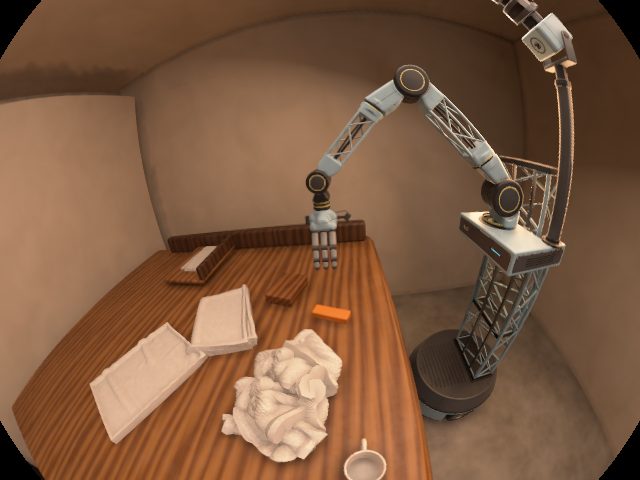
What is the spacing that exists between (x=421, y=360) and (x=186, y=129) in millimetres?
2467

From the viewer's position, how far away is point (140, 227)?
1582mm

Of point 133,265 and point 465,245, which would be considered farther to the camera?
point 465,245

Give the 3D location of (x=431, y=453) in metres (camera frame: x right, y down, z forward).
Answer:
(0.624, 1.194, 0.708)

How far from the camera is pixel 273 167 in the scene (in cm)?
164.8

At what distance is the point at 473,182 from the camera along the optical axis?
155.5 centimetres

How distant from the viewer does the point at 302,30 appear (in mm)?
1153

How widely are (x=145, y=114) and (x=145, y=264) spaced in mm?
1462

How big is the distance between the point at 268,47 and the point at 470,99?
1.667 meters

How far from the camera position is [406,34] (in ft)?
3.598

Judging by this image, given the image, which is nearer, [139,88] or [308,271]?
[308,271]

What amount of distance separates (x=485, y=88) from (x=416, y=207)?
1.289 meters

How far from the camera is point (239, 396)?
1.535 feet

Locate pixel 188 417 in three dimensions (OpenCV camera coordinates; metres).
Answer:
(-0.382, 0.516, 0.415)

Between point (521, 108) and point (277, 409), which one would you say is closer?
point (277, 409)

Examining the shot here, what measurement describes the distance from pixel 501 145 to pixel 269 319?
87.41 inches

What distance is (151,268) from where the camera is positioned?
1.306 metres

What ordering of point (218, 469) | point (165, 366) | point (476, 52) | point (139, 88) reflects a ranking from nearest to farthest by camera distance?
1. point (218, 469)
2. point (165, 366)
3. point (476, 52)
4. point (139, 88)

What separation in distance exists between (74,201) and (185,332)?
1.368 m

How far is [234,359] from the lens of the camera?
2.088 feet

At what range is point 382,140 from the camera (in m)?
1.504

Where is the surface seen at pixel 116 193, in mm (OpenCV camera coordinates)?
(-1716, -392, 1280)

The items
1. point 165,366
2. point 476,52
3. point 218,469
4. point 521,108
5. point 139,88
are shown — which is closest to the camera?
point 218,469
